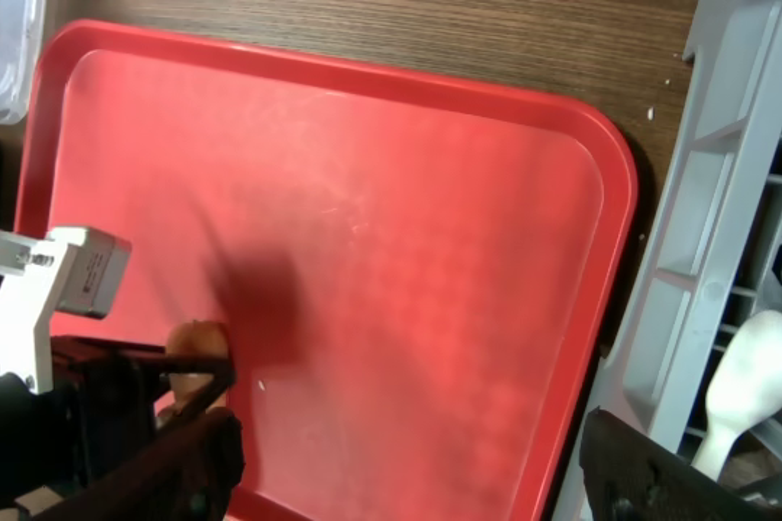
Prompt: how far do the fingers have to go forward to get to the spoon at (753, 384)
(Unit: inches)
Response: 2.9

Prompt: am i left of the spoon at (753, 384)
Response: Yes

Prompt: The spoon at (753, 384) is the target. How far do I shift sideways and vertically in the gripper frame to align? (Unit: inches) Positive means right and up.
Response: (5.3, -1.9)

